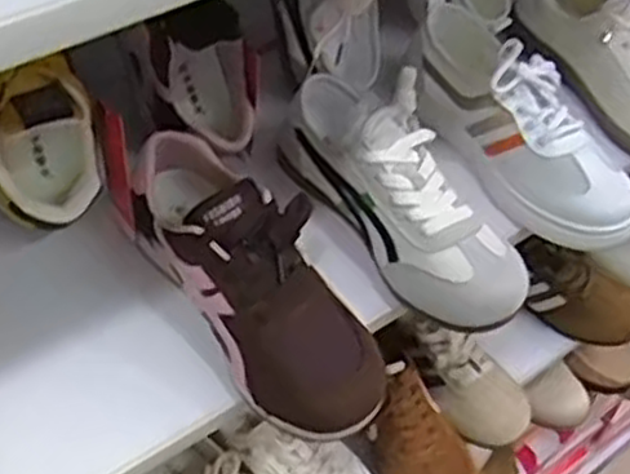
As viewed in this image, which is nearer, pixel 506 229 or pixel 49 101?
pixel 49 101

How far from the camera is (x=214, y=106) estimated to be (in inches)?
28.44

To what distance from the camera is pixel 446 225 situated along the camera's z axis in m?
0.619

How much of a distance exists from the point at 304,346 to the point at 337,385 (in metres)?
0.032

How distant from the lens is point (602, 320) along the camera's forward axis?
1.022m

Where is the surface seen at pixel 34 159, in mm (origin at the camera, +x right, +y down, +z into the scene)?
(-202, -56, 649)

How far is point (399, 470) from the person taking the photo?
2.875 feet

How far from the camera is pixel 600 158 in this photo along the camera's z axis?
68.6 cm

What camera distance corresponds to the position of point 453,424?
36.48 inches

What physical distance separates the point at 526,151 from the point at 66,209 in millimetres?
344

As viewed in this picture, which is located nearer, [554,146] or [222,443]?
[554,146]

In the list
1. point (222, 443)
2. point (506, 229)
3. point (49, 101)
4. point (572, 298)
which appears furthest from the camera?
point (572, 298)

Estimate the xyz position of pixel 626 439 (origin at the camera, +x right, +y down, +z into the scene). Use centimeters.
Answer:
(63.5, 41.3, 181.5)

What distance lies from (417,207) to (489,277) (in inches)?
2.71

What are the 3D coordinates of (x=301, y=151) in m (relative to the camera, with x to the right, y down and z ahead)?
(-0.010, -0.066, 0.695)

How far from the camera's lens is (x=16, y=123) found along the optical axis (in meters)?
0.567

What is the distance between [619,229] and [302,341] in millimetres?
263

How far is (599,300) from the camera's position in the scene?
3.307 ft

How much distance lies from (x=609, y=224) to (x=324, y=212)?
216 mm

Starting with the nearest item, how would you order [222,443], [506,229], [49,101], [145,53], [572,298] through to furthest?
[49,101], [145,53], [506,229], [222,443], [572,298]

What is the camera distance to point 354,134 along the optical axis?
2.095ft

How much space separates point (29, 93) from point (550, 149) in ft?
1.238
